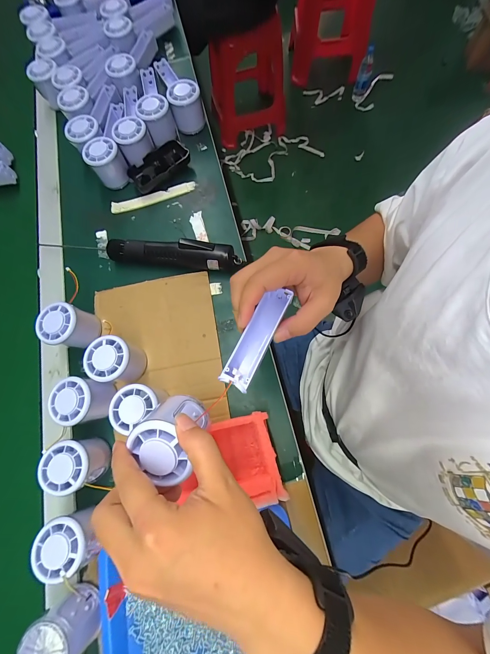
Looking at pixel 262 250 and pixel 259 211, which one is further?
pixel 259 211

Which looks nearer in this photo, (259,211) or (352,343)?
(352,343)

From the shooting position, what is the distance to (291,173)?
53.31 inches

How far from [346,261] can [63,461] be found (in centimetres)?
39.3

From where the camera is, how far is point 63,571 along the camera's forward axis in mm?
271

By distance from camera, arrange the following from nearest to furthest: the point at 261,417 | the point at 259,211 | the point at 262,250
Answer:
the point at 261,417
the point at 262,250
the point at 259,211

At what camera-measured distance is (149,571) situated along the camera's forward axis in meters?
0.155

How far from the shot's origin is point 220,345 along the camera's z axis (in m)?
0.391

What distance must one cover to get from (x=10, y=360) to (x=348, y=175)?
1746 millimetres

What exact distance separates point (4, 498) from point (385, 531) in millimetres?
676

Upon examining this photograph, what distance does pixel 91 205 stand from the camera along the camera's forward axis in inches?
17.90

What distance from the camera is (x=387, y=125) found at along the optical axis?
139.6cm

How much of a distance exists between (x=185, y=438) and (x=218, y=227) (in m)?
0.342

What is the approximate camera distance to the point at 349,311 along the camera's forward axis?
323mm

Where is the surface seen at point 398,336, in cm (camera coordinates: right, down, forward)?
(15.7, 0.9, 27.1)

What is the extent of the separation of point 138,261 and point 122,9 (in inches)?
18.60

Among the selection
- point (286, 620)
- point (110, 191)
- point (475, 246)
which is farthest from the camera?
point (110, 191)

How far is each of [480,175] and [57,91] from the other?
25.41 inches

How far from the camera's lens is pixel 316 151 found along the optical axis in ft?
4.491

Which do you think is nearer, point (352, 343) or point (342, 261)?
point (342, 261)

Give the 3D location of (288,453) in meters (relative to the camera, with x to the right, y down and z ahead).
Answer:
(0.056, 0.163, 0.344)

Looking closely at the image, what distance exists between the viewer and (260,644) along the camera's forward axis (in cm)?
16.0

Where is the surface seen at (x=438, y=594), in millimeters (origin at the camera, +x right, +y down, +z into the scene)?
(409, 565, 562)
